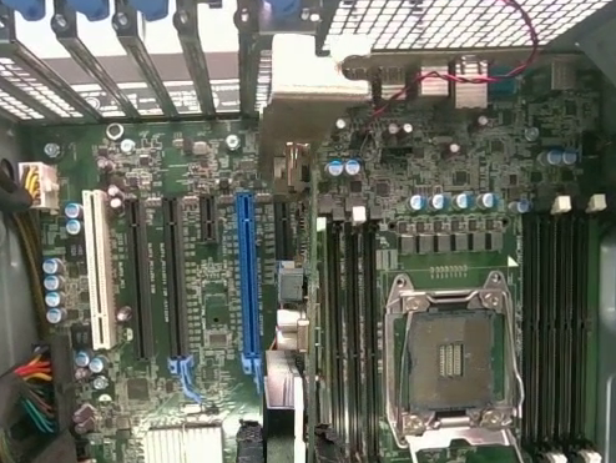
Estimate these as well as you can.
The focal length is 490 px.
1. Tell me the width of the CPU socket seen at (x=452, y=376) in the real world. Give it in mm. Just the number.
78
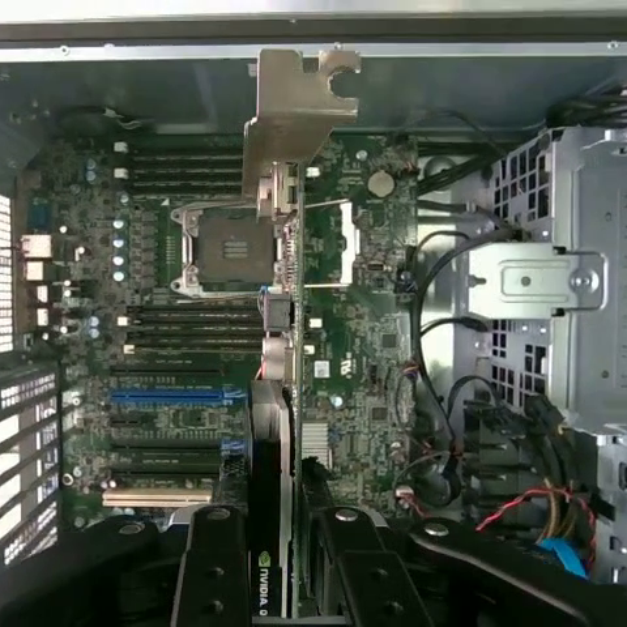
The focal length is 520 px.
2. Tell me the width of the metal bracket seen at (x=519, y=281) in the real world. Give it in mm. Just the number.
47
